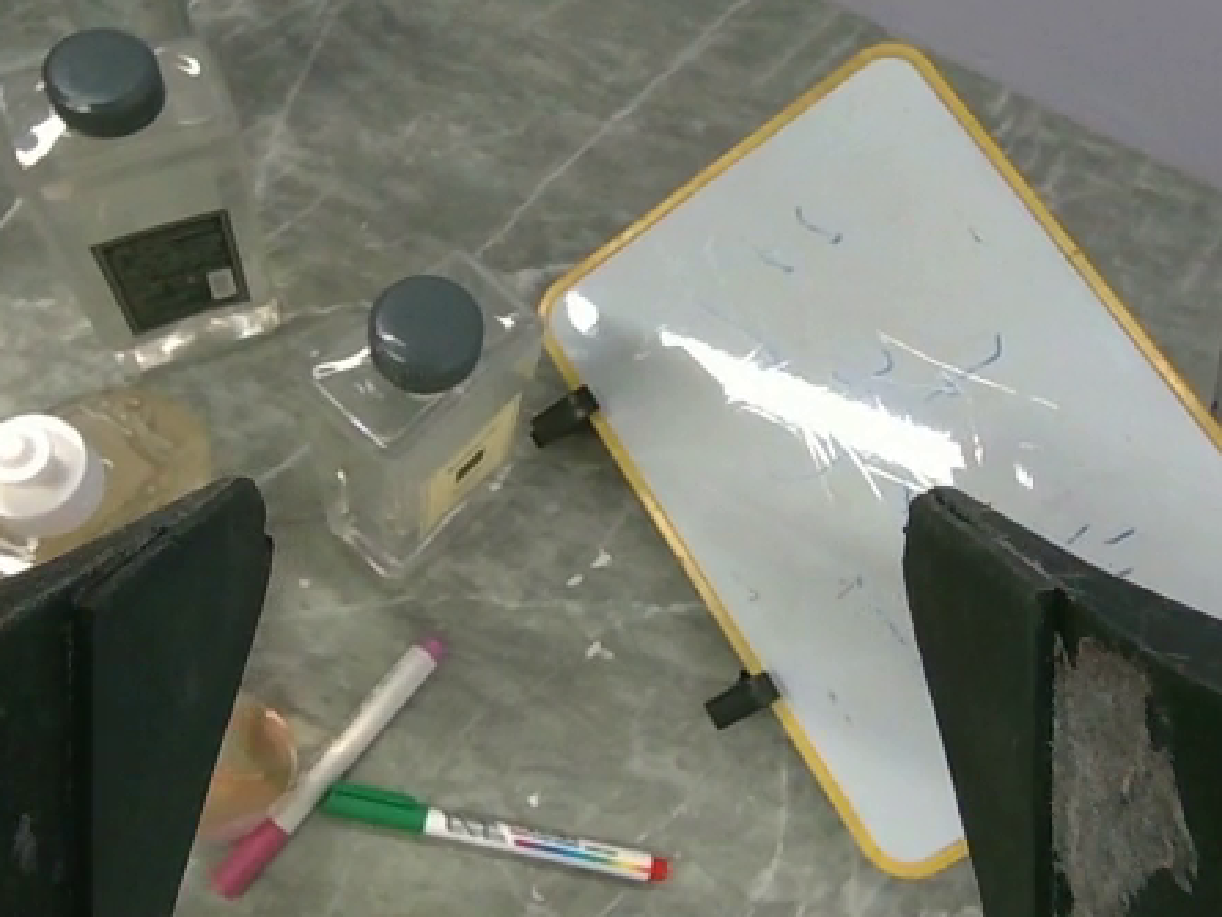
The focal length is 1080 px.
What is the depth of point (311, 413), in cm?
34.1
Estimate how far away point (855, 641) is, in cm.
45.3
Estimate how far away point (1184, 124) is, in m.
0.641
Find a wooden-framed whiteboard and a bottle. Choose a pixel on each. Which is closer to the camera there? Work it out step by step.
Wooden-framed whiteboard: pixel (855, 322), depth ~ 46.4 cm
Bottle: pixel (127, 157), depth ~ 35.7 cm
Depths: 35.7 < 46.4
Closer: bottle
